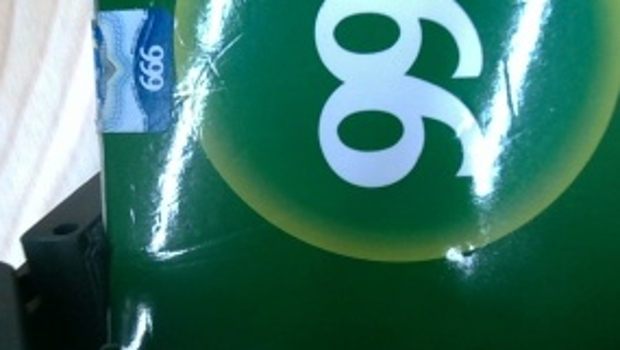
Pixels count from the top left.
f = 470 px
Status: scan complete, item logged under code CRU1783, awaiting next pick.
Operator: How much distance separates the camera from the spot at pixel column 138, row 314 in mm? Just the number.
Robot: 72
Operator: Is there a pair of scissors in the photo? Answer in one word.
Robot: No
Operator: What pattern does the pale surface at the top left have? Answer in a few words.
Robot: light wood-like grain
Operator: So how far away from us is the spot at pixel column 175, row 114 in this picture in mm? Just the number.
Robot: 70
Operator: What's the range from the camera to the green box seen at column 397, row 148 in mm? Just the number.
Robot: 67
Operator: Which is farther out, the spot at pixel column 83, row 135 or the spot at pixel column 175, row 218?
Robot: spot at pixel column 83, row 135
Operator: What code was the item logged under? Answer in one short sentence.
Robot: The item was logged under code CRU1783.
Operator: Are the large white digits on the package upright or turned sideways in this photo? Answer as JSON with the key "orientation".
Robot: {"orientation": "sideways"}
